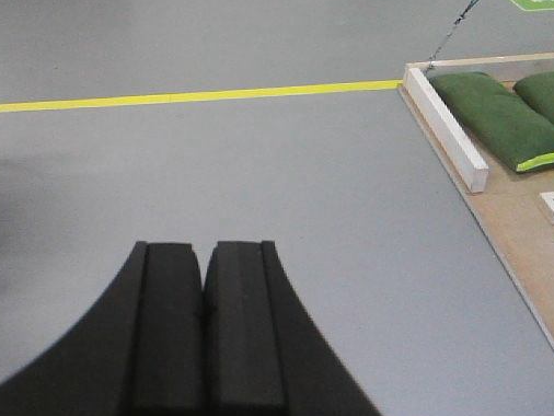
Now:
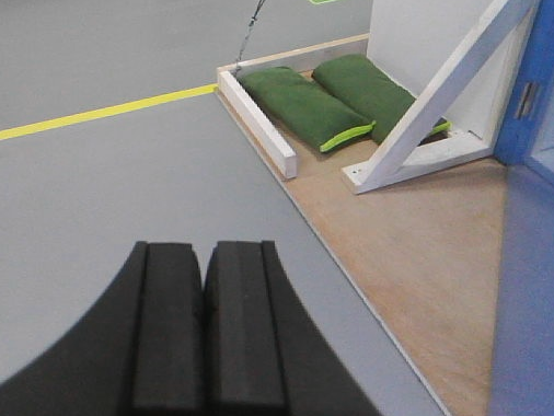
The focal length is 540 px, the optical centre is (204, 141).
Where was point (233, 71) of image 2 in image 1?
[424, 70]
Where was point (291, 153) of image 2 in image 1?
[483, 166]
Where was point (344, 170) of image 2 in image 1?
[542, 195]
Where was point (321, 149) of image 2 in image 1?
[517, 168]
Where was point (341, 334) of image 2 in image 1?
[515, 366]
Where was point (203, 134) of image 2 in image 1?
[381, 129]
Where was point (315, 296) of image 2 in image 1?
[491, 320]
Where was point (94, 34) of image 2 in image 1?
[279, 14]
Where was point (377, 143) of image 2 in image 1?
out of view
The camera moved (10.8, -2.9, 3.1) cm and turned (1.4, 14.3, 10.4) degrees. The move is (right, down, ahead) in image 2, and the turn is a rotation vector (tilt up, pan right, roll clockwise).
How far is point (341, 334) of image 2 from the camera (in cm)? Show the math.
Same point in image 1: (515, 366)
Lens distortion: small
With the camera's turn undone = (515, 366) rotated by (-1.4, -14.3, -10.4) degrees = (389, 314)
Disparity in x = 389 - 341 = 48 px
Pixels from centre = 389 - 204 = 185 px
Depth = (focal length · move right - pixels from centre · move ahead) / disparity = (540 · 10.8 - 185 · 3.1) / 48 = (5832 - 573.5) / 48 = 5258.5 / 48 = 109.6 cm
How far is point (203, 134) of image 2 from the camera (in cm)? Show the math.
Same point in image 1: (381, 129)
Lens distortion: small
With the camera's turn undone = (381, 129) rotated by (-1.4, -14.3, -10.4) degrees = (237, 124)
Disparity in x = 237 - 203 = 34 px
Pixels from centre = 237 - 204 = 33 px
Depth = (focal length · move right - pixels from centre · move ahead) / disparity = (540 · 10.8 - 33 · 3.1) / 34 = (5832 - 102.3) / 34 = 5729.7 / 34 = 168.5 cm
